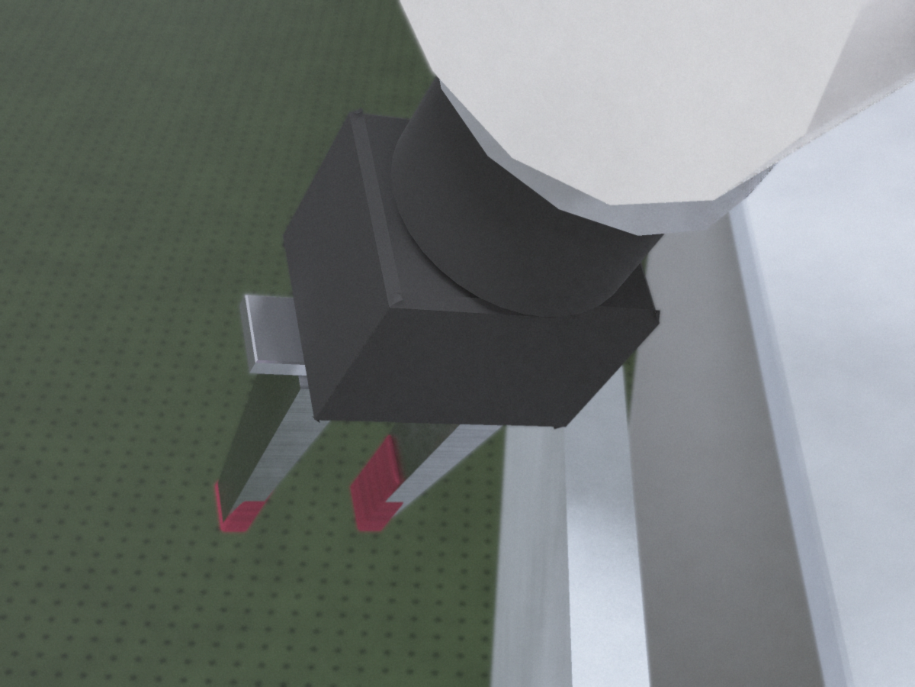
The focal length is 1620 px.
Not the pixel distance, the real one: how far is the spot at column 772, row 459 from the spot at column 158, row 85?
1681 millimeters.
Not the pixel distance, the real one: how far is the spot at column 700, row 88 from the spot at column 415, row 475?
232 millimeters.
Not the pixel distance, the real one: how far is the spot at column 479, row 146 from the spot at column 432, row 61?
37 millimeters.
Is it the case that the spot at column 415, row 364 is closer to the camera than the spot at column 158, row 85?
Yes.
